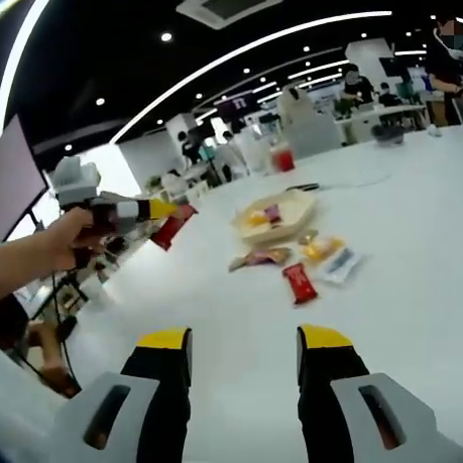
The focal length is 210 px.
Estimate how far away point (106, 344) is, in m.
0.33
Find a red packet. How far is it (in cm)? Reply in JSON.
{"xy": [163, 236], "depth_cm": 31.7}
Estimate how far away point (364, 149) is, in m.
0.77
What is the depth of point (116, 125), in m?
3.90
